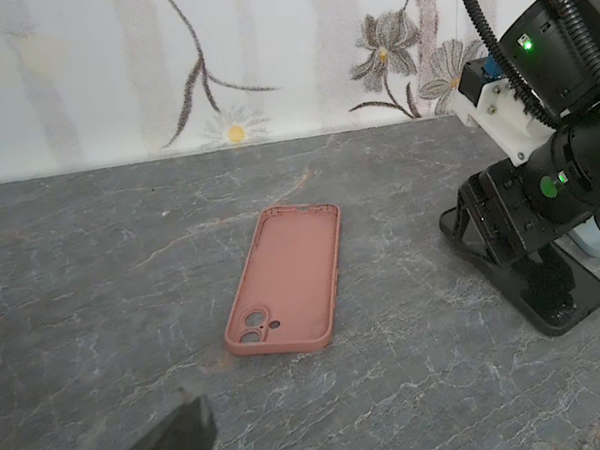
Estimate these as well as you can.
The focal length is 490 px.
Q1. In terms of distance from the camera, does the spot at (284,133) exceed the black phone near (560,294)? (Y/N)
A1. Y

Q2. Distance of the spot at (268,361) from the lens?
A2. 39 cm

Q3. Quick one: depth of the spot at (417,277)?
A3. 42 cm

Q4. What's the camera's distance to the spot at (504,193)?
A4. 32 cm

